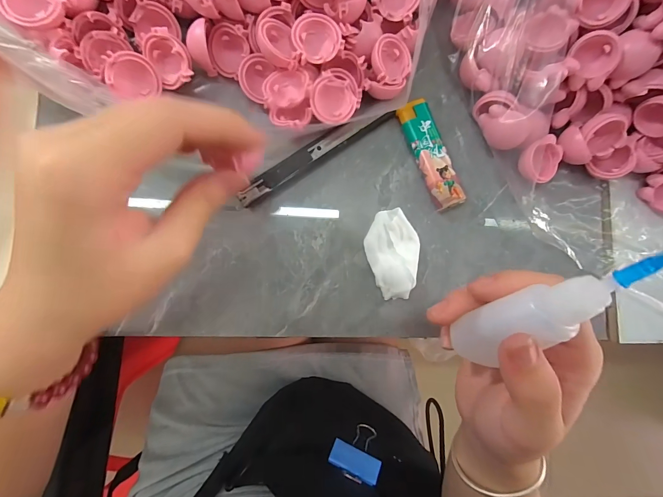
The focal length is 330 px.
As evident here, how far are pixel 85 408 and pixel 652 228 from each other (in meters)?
0.582

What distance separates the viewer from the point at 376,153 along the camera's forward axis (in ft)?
0.774

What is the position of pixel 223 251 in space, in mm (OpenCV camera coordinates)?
(-72, 2, 217)

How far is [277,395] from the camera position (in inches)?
13.23

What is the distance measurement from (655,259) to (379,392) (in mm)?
328

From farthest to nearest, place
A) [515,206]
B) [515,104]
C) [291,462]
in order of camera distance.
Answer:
[291,462], [515,206], [515,104]

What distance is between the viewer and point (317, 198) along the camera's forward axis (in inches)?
8.94

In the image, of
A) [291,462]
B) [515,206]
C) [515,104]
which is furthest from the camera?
[291,462]

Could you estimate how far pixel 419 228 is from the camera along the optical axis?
235 mm

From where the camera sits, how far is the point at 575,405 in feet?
0.511

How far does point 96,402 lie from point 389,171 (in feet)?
1.449

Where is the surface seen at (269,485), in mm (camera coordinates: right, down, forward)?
(-56, 217, 299)

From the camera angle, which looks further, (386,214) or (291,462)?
(291,462)

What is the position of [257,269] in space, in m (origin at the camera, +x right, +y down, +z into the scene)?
(-0.049, 0.014, 0.219)

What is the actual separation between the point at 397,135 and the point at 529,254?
13.1 cm

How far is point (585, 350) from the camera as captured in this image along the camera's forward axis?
15.3 centimetres

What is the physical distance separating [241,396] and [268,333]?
0.573 ft

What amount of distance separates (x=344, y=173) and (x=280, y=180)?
4.6cm

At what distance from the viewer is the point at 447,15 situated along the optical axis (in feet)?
0.790

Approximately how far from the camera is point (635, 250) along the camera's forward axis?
24.7 cm

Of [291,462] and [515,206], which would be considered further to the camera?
[291,462]

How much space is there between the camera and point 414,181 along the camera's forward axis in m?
0.238
